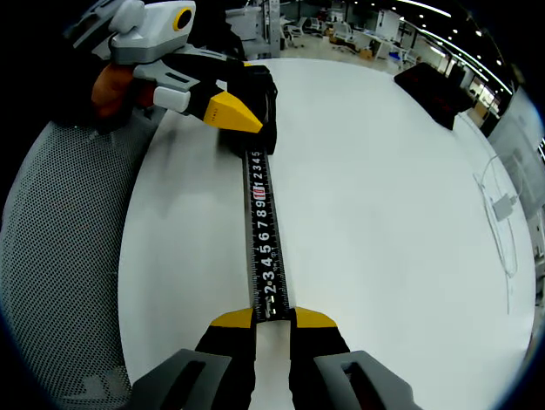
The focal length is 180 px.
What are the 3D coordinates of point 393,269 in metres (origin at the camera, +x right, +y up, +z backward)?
(0.102, -0.053, -0.124)

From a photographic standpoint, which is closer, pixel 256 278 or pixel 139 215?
pixel 256 278

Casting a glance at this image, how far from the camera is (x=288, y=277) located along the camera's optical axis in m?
0.129

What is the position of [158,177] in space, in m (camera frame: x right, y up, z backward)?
(-0.127, 0.032, -0.176)

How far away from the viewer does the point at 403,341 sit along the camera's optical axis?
3.65 inches

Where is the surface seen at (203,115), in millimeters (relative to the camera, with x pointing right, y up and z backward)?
(-59, 78, -138)

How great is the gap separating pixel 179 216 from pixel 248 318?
0.362 ft

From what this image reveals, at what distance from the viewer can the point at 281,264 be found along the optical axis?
0.397 feet

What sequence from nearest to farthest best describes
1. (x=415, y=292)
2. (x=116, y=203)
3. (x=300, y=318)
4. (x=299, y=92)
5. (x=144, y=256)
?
(x=300, y=318) → (x=415, y=292) → (x=144, y=256) → (x=116, y=203) → (x=299, y=92)

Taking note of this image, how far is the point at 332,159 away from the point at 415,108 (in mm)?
307

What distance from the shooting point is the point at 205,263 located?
0.133m

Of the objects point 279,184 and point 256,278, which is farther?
point 279,184

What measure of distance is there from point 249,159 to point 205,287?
0.121 metres

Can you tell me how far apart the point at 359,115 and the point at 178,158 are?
25.9 cm

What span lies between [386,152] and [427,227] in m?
0.104

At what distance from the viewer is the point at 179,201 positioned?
0.159 m

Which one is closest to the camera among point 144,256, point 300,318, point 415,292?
point 300,318

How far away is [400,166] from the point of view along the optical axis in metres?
0.179

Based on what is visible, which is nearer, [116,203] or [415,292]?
[415,292]

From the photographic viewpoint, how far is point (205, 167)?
0.581 ft

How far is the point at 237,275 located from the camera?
0.128m

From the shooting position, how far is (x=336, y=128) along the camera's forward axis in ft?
0.717

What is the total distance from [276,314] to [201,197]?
0.384 feet
